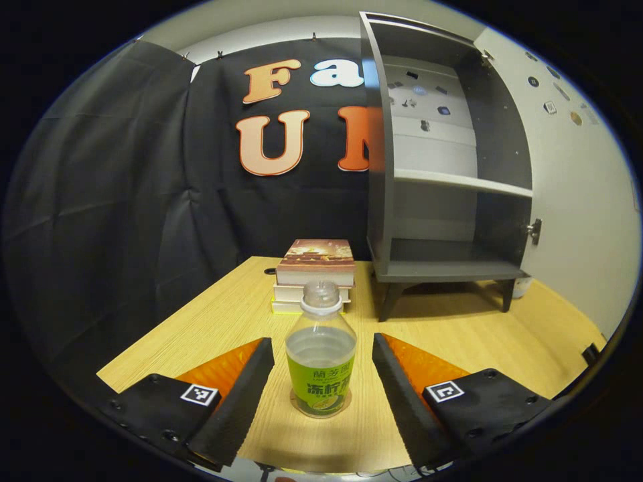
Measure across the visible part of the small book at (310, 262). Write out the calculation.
Actual span: about 16.9 cm
Edges: (279, 261), (354, 264)
Apparent span = sqrt((354 - 279)^2 + (264 - 261)^2) = 75 px
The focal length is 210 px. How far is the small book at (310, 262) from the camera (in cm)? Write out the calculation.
Depth = focal length * actual span / apparent span = 210 * 16.9 / 75 = 47.3 cm
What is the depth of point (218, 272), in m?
0.922
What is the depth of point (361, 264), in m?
0.749
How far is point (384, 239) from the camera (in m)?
0.362
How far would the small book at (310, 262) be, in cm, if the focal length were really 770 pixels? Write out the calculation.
Depth = focal length * actual span / apparent span = 770 * 16.9 / 75 = 173.5 cm
